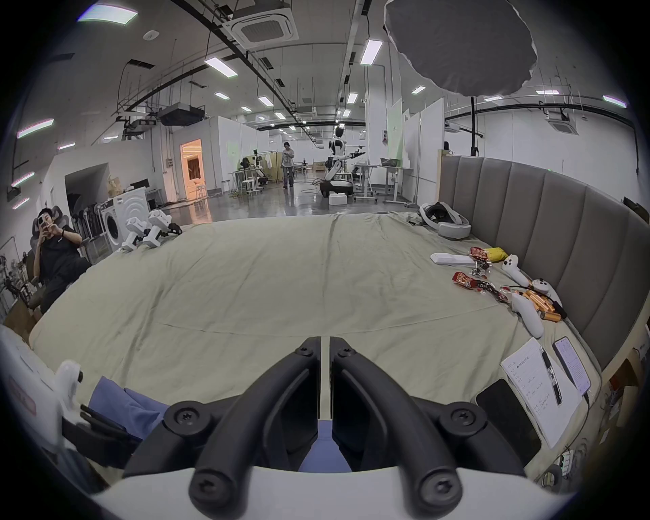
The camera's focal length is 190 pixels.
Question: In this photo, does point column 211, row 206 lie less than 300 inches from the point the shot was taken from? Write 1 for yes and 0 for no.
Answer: 1

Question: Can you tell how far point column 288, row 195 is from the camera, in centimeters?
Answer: 459.3 centimeters

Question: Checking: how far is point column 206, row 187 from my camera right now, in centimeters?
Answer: 594.9 centimeters

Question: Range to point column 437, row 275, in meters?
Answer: 0.455 meters

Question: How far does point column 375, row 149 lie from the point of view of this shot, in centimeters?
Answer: 497.1 centimeters

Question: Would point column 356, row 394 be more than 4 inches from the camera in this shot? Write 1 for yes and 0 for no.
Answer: 0

